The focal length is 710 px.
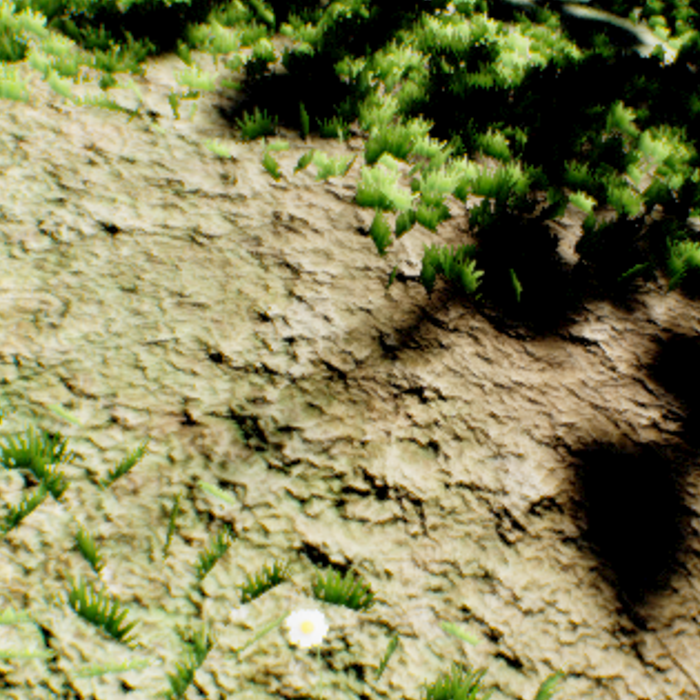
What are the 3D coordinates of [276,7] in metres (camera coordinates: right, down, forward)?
(-0.26, -1.31, 2.76)

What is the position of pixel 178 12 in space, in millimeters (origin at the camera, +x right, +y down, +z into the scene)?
(-583, -1198, 2610)

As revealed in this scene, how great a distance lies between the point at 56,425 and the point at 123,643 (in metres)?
0.41

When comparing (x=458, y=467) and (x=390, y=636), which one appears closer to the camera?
(x=390, y=636)

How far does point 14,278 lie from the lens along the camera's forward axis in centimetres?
152

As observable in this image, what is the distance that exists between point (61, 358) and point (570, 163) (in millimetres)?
1732

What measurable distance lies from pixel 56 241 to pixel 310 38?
1.35 metres

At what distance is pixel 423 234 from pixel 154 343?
31.8 inches

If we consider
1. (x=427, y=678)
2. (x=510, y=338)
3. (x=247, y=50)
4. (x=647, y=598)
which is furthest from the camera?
(x=247, y=50)

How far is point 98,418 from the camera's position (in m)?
1.31

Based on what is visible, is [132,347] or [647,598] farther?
[132,347]

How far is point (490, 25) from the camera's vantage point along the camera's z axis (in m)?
2.85

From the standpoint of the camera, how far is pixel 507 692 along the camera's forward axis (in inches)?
42.0

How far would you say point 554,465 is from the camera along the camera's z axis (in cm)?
143

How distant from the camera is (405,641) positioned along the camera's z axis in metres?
1.10

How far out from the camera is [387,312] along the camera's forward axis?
1.68 metres

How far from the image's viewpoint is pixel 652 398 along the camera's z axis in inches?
64.4

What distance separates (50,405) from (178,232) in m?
0.65

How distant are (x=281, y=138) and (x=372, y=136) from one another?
0.28 m

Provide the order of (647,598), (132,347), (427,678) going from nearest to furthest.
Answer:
(427,678) → (647,598) → (132,347)

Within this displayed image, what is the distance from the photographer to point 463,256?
6.07ft

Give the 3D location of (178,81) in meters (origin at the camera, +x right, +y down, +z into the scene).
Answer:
(-0.50, -0.81, 2.23)

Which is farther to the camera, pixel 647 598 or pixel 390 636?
pixel 647 598
